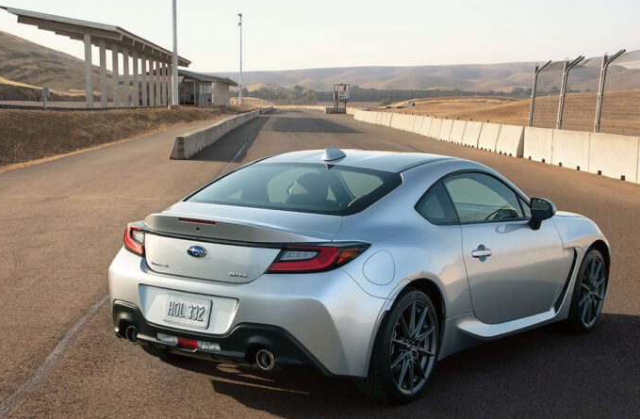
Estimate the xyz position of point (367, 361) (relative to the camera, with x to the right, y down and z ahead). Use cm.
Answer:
(25, 82, 419)

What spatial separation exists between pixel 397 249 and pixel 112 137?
35.7 m

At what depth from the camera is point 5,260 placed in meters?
8.77

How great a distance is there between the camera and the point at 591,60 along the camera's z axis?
23.2 meters

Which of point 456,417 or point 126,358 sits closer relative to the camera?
point 456,417

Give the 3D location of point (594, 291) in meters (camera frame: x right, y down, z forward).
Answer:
(2.21, 0.66, 6.24)

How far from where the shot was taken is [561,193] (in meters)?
16.1

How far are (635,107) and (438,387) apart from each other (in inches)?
777

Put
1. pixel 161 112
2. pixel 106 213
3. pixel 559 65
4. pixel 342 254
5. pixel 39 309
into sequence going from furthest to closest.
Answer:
pixel 161 112
pixel 559 65
pixel 106 213
pixel 39 309
pixel 342 254

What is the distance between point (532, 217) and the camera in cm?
558

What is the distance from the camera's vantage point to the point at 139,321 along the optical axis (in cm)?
445

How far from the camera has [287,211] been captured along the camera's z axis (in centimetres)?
456

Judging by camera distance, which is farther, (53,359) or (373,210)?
(53,359)

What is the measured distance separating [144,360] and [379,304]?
1993 mm

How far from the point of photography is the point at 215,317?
4204 millimetres

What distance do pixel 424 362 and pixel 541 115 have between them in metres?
24.0

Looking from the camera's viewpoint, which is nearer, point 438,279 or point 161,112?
point 438,279

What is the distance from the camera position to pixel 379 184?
4871mm

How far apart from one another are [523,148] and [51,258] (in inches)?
820

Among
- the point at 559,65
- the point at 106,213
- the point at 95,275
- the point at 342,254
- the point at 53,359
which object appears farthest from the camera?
the point at 559,65

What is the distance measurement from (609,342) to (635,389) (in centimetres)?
110

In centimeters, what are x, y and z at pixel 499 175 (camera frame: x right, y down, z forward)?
(131, -25, 566)

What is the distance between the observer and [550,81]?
88.8 feet
